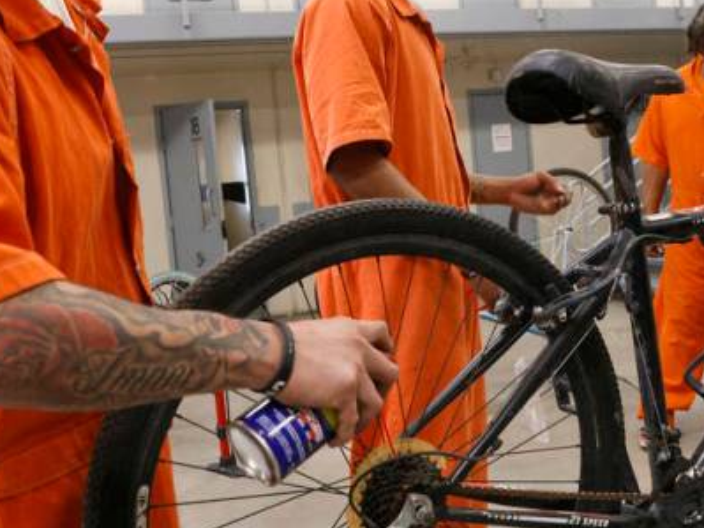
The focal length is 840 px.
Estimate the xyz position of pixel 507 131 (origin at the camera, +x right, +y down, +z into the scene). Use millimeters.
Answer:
(1559, -1322, 8478)

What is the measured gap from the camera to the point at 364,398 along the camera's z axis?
0.67 m

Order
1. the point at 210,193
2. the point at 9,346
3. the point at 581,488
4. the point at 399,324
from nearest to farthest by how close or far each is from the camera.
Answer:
the point at 9,346 < the point at 581,488 < the point at 399,324 < the point at 210,193

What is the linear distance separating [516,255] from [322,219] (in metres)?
0.30

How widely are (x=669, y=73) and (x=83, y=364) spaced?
3.41 ft

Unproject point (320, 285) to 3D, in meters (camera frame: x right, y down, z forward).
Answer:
(-0.06, 0.04, 1.48)

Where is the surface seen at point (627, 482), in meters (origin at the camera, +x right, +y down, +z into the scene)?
(0.38, 0.31, 1.16)

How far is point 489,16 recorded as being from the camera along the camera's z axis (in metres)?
6.93

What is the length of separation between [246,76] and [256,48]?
48 centimetres

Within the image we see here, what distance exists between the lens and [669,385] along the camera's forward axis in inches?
121

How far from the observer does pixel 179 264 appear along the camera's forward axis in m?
7.48

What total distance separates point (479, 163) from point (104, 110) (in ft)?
25.1

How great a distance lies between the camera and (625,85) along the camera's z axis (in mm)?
1202

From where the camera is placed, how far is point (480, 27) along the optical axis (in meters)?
6.90

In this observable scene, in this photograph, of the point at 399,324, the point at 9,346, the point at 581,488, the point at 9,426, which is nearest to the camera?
the point at 9,346

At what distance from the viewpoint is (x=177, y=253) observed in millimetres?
7459

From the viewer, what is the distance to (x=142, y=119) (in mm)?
7388

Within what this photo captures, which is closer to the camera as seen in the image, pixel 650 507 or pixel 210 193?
pixel 650 507

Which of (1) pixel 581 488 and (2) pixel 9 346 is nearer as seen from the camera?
(2) pixel 9 346

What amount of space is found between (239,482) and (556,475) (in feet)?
3.61

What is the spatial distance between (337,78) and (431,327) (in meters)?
0.45

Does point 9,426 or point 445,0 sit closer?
point 9,426

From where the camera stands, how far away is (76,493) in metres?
0.77
